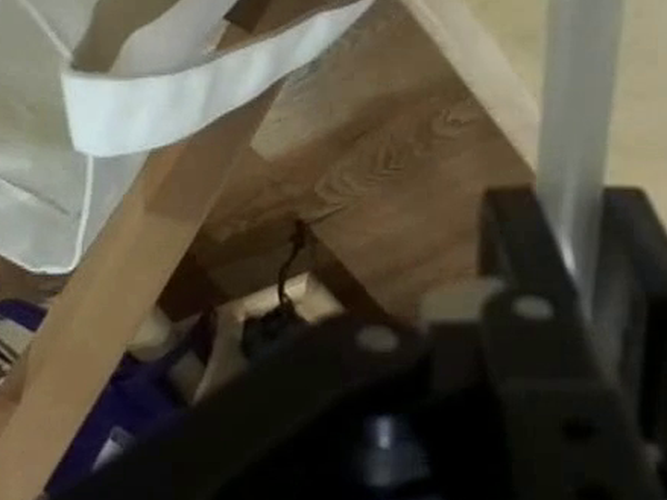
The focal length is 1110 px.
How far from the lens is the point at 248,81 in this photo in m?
0.381

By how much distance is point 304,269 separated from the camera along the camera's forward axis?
1.617 metres

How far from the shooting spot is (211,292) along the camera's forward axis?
5.583 ft

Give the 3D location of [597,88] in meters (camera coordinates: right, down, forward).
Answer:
(0.036, -0.022, 0.149)

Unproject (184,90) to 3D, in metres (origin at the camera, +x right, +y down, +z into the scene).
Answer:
(-0.047, -0.051, 0.354)

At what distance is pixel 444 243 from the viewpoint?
1550 millimetres

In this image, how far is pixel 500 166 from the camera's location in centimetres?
143.8

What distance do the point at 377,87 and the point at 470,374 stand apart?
1.287 meters

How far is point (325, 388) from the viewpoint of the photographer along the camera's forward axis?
112 millimetres

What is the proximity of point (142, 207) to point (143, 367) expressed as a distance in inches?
39.56

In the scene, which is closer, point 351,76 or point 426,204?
point 351,76

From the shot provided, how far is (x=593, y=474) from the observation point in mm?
94

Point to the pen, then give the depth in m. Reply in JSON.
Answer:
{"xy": [581, 84], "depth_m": 0.148}

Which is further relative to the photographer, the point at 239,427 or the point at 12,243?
the point at 12,243

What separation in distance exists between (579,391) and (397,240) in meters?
1.459

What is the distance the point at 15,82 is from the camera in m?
0.475

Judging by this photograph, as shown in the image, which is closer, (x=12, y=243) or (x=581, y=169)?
(x=581, y=169)

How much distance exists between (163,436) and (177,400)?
1.437m
